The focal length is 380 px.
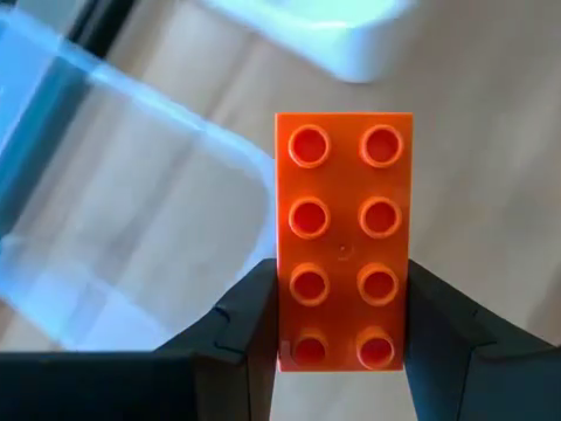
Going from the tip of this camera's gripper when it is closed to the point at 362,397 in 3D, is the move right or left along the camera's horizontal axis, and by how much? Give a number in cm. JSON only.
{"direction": "right", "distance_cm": 3.0}

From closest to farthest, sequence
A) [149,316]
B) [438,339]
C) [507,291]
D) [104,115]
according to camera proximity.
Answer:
[438,339] → [507,291] → [149,316] → [104,115]

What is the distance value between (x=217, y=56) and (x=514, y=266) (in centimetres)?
21.9

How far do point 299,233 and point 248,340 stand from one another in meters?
0.031

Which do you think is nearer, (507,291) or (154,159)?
(507,291)

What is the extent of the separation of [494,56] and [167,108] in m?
0.203

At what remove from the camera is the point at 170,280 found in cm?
24.6

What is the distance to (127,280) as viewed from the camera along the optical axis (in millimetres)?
253

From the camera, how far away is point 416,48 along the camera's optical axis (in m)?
0.217

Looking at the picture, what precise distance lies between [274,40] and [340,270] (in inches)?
7.71

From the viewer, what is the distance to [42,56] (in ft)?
0.754

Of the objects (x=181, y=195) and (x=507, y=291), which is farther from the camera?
(x=181, y=195)

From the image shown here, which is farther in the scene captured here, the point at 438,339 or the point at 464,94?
the point at 464,94

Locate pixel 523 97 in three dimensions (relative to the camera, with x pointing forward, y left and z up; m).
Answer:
(0.201, -0.134, 0.062)

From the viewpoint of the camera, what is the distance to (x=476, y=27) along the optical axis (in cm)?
21.0

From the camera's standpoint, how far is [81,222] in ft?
0.874

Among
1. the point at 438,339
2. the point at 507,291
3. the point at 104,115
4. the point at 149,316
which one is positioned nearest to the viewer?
the point at 438,339

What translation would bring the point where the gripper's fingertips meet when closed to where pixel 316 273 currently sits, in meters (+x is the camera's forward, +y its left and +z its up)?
(-0.020, 0.008, 0.005)

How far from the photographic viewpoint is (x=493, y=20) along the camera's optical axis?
208 mm

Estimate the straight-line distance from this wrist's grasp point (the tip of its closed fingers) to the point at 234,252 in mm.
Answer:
136

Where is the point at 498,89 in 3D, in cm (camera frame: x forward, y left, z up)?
(20.5, -12.2, 6.8)

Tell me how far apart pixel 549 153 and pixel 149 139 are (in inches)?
9.52

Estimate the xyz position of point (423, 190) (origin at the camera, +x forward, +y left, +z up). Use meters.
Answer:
(0.210, -0.081, 0.012)

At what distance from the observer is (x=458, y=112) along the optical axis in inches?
8.24

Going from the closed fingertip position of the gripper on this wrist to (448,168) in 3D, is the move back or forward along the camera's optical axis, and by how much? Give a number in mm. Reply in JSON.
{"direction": "forward", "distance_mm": 99}

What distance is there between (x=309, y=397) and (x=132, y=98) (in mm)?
223

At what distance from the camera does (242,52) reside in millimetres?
247
